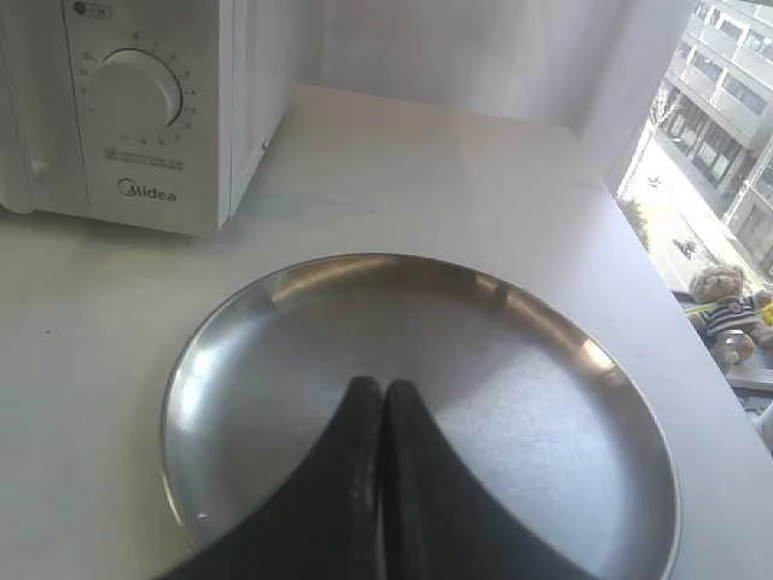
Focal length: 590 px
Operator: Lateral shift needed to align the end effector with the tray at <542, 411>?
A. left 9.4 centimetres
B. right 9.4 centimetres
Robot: B
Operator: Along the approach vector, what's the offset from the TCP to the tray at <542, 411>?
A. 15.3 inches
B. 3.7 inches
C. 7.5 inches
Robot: C
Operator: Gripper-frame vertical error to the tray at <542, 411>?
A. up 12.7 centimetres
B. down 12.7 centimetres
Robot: B
